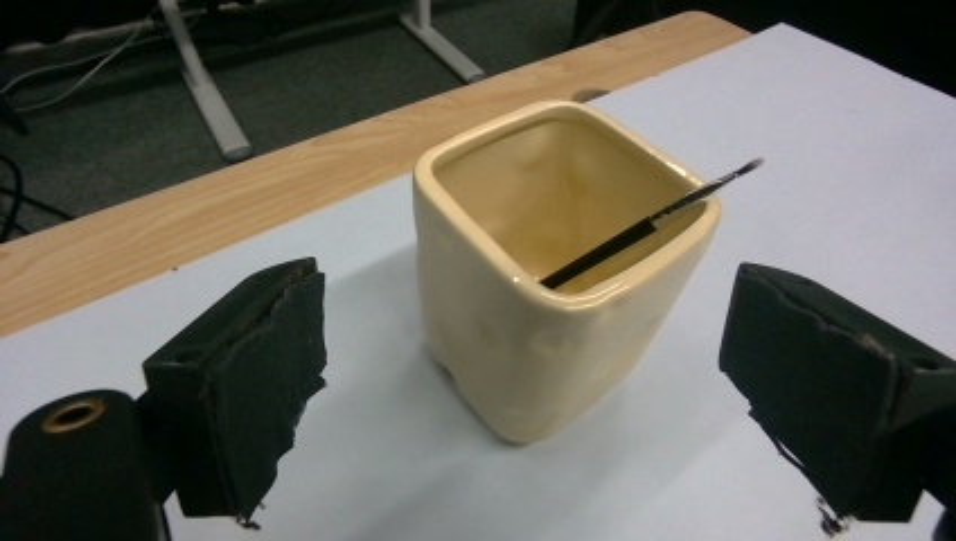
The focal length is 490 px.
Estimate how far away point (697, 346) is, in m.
0.255
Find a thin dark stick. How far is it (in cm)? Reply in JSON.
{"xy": [612, 246], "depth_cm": 17.5}
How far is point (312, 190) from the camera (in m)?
0.346
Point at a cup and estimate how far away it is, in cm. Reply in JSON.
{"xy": [546, 179], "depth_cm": 21.5}
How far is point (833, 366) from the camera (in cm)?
7.1
